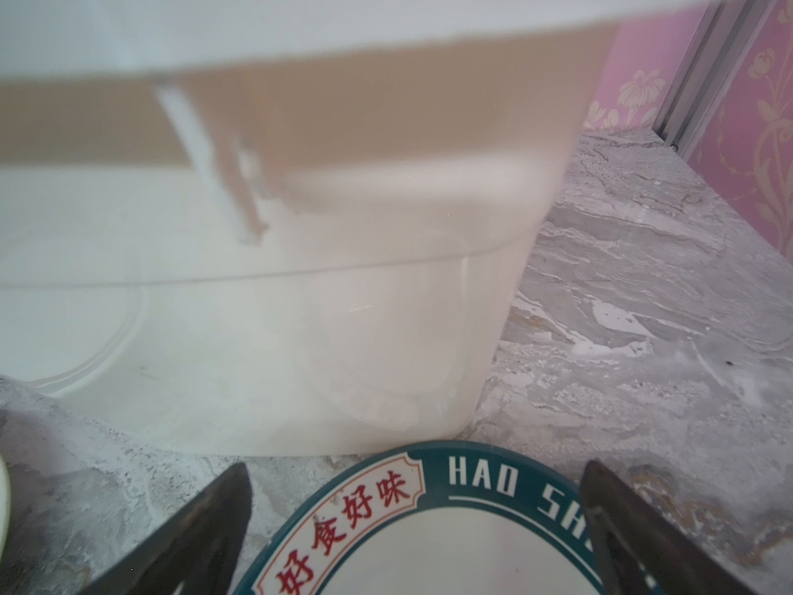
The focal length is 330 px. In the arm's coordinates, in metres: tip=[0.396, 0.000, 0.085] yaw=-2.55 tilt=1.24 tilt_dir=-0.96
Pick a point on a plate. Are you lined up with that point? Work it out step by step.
Plate: at (445, 517)
Spot straight below the gripper: (418, 534)
Offset right in the picture ≈ 0.011 m
Offset up in the picture ≈ 0.006 m
Picture right, in the arm's axes = (cos(yaw), sin(yaw)) = (cos(-2.55), sin(-2.55)) = (-0.830, -0.558)
Picture up, in the arm's axes = (-sin(yaw), cos(yaw)) = (0.558, -0.830)
Move = offset right × picture right + offset up × picture up = 0.011 × (-0.830, -0.558) + 0.006 × (0.558, -0.830) = (-0.006, -0.011) m
Goal = tip + move = (0.396, 0.000) + (-0.006, -0.011) = (0.390, -0.011) m
Length of the move = √((-0.006)² + (-0.011)²) = 0.013 m
Lined up (within 0.02 m)? 0.013 < 0.02, so yes
